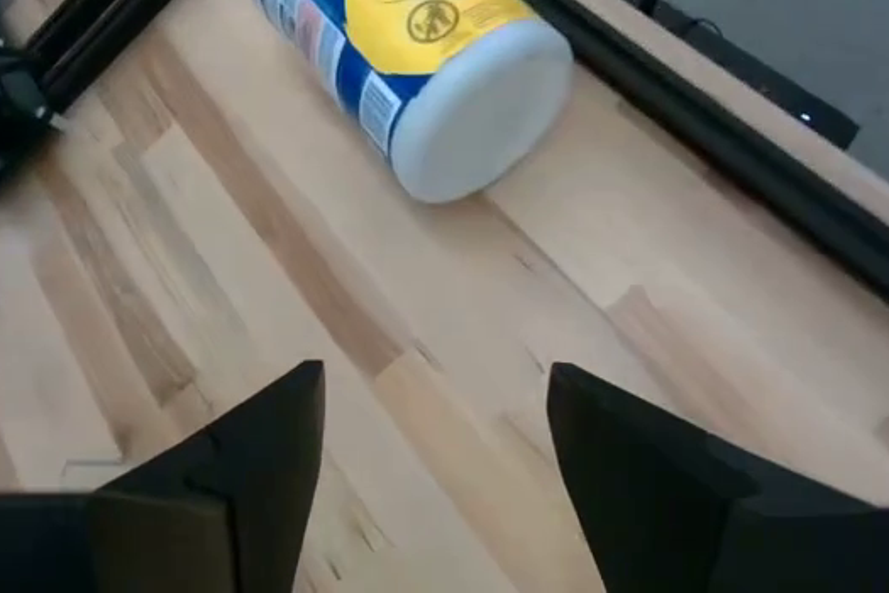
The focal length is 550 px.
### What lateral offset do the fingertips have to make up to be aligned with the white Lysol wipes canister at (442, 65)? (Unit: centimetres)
About 1.4 centimetres right.

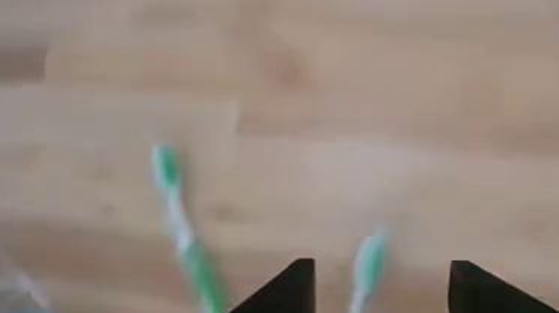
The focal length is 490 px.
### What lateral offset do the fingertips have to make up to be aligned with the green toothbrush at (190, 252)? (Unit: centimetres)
About 10.1 centimetres left.

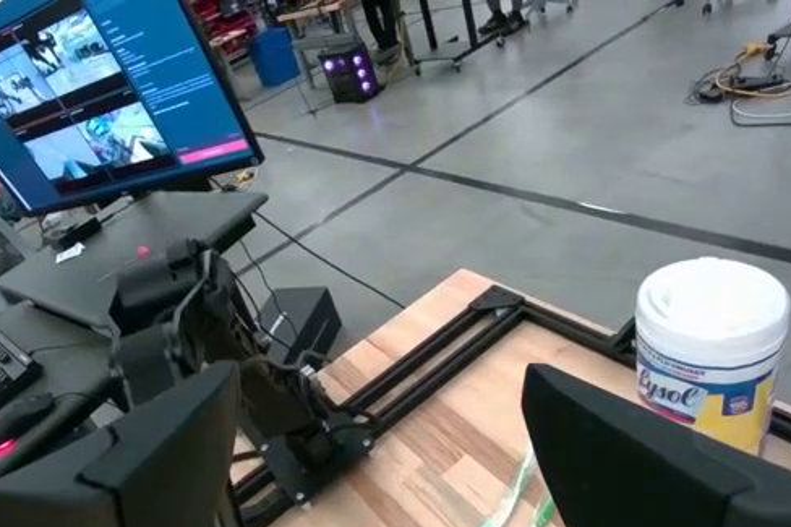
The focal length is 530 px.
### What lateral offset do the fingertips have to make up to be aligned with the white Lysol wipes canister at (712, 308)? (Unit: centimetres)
About 29.6 centimetres right.

